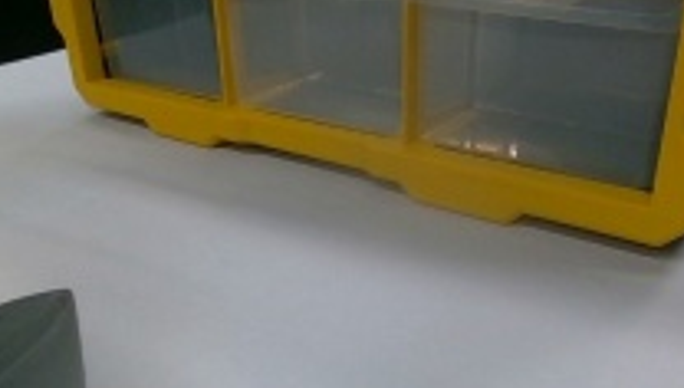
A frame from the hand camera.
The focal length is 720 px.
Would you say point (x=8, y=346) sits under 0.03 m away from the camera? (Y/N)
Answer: N
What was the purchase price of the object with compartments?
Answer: The photo cannot show its price.
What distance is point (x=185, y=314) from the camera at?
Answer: 0.266 m or so.
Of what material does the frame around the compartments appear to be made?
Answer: It appears to be plastic.
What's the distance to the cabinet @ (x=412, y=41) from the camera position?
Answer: 0.332 m or so.
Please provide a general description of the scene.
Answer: A yellow-framed unit with several translucent compartments stands on a plain white surface. A grey object, possibly part of the gripper, is partly visible in the lower left corner, and a dark area appears in the upper left corner.
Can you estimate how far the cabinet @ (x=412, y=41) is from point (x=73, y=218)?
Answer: I'd say 0.179 m.
